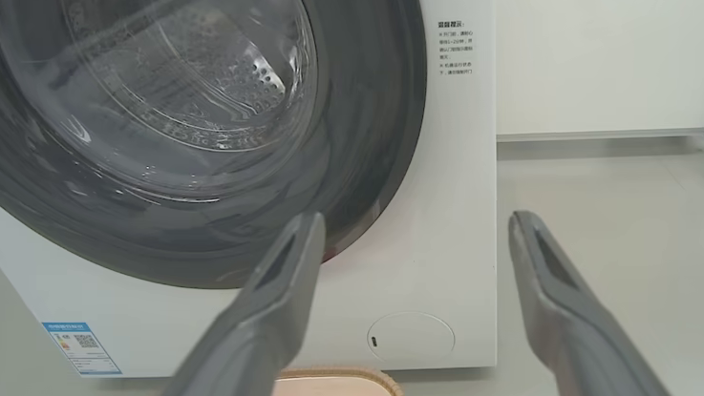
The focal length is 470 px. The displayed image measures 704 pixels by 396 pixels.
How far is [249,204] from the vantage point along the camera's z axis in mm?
509

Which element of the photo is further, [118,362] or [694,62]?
[694,62]

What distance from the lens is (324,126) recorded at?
18.07 inches

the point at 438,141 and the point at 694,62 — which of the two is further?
the point at 694,62

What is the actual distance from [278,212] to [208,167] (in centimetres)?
9.3

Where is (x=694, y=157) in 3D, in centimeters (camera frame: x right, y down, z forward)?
(79.9, -9.7, 99.7)

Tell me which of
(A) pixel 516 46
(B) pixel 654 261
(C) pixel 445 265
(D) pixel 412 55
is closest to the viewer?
(D) pixel 412 55

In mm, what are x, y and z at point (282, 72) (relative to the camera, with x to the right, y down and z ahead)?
(-67, -124, 494)

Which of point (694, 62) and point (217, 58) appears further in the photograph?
point (694, 62)

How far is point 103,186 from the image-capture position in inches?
21.12

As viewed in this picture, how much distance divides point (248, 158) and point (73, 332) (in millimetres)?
367

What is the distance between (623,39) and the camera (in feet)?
2.973

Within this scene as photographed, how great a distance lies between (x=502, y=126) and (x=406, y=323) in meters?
0.632

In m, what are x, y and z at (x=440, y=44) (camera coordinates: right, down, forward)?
(0.077, -0.134, 0.411)

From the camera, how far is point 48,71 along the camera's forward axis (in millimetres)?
516

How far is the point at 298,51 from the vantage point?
1.532ft

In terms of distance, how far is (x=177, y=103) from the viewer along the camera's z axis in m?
0.532

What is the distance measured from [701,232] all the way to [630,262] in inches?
6.70

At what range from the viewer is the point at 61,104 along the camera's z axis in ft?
1.730

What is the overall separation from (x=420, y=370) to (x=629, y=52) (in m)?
0.773

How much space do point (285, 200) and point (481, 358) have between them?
1.075 feet

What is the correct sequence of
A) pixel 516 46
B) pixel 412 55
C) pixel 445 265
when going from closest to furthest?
pixel 412 55 → pixel 445 265 → pixel 516 46

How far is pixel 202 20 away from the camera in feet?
1.590
